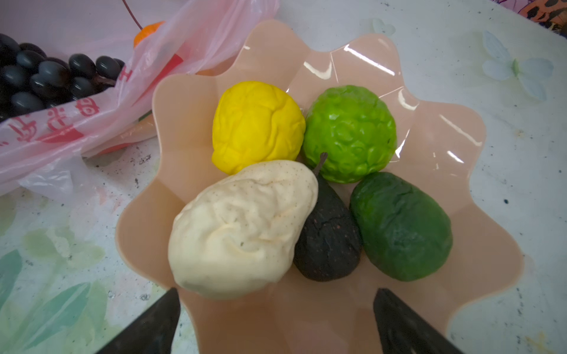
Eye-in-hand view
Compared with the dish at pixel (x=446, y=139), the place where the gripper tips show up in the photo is lower.
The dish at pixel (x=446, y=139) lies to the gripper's right.
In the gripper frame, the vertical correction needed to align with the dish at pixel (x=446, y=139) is 48 mm up.
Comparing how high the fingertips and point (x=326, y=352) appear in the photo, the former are higher.
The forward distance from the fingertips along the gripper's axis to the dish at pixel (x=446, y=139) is 98 mm.
